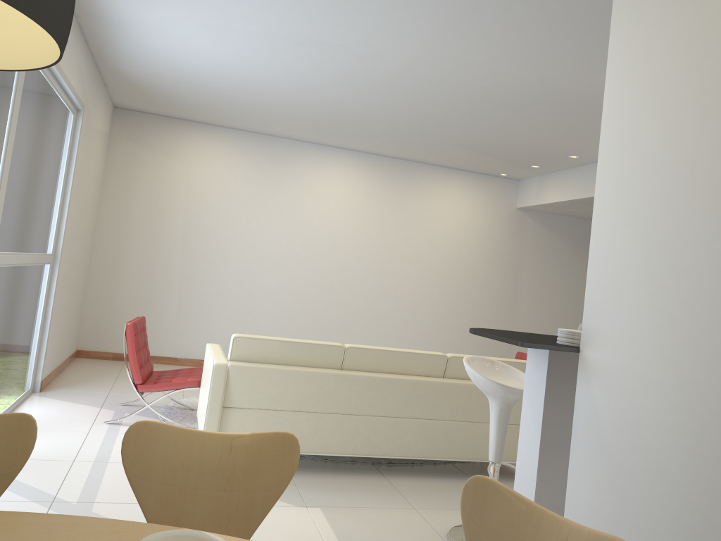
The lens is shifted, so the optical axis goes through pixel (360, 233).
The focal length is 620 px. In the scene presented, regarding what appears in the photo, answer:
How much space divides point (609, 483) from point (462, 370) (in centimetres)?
229

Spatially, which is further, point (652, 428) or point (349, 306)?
point (349, 306)

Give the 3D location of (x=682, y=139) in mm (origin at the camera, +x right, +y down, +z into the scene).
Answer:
(1143, -335, 2212)

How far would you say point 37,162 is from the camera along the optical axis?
4.72 metres

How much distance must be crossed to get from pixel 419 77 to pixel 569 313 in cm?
573

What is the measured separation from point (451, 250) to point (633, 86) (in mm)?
6763

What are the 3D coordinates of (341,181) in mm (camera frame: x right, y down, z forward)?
(-263, -736, 8777)

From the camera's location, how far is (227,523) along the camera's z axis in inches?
72.1

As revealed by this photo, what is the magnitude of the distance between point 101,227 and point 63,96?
2955 mm

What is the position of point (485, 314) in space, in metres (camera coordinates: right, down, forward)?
(1.87, 1.21, 9.32)

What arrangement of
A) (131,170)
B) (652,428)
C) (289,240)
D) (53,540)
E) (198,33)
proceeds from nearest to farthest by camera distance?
(53,540) < (652,428) < (198,33) < (131,170) < (289,240)

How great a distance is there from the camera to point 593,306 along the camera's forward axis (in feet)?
8.38

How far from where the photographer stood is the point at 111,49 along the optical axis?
571 cm

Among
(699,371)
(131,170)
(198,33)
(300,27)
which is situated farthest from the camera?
(131,170)

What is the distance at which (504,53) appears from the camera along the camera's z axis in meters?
4.67

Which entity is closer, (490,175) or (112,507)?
(112,507)

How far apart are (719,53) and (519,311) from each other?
769 cm

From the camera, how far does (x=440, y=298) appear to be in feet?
30.0

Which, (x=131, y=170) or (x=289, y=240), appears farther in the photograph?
(x=289, y=240)

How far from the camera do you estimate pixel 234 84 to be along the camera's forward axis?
20.8 feet

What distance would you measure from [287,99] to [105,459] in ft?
13.0

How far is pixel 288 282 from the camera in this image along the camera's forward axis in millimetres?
8519

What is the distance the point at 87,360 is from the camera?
7.65 m
